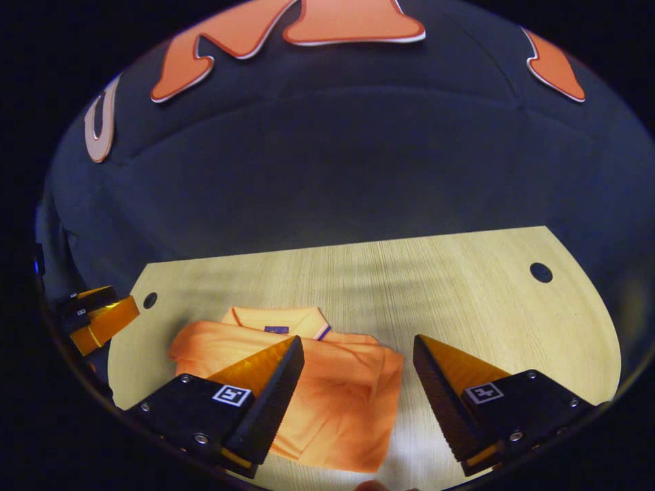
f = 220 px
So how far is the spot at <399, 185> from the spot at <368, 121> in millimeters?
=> approx 117 millimeters
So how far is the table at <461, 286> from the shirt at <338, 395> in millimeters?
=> approx 257 millimeters
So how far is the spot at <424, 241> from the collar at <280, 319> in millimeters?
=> approx 294 millimeters
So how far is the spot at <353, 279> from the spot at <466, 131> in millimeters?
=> approx 312 millimeters
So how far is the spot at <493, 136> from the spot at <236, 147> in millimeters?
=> approx 358 millimeters
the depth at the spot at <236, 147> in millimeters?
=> Approximately 251 millimeters.
